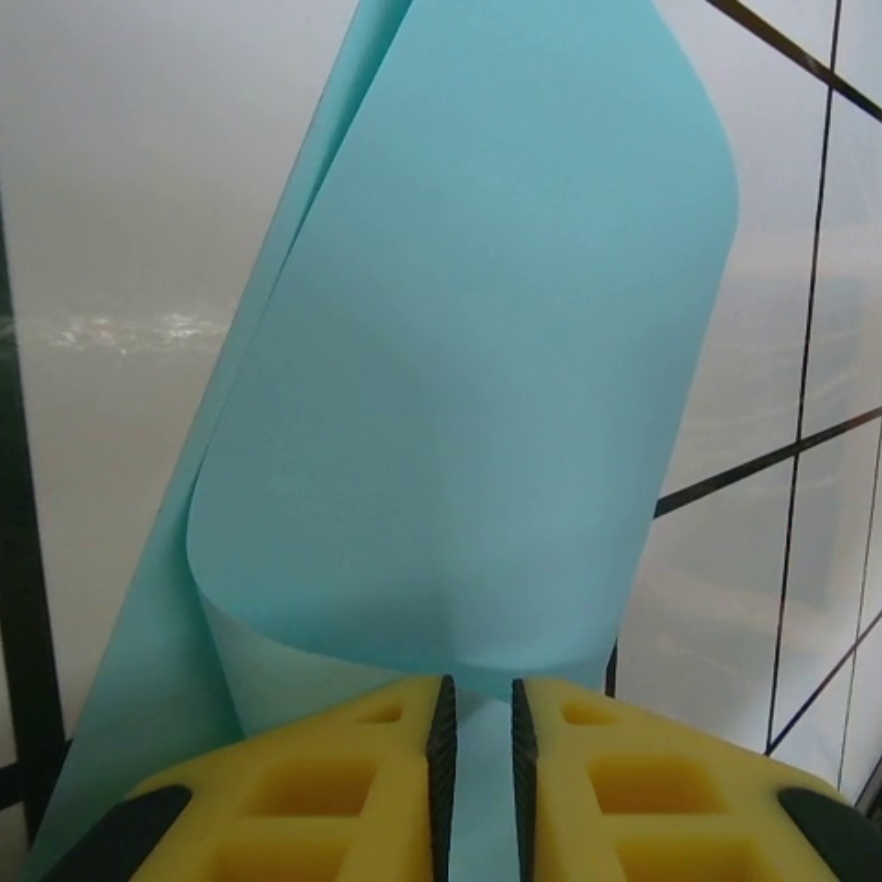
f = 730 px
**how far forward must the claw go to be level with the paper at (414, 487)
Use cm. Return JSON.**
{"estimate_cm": 2.0}

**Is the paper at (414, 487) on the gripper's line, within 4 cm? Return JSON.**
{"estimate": true}

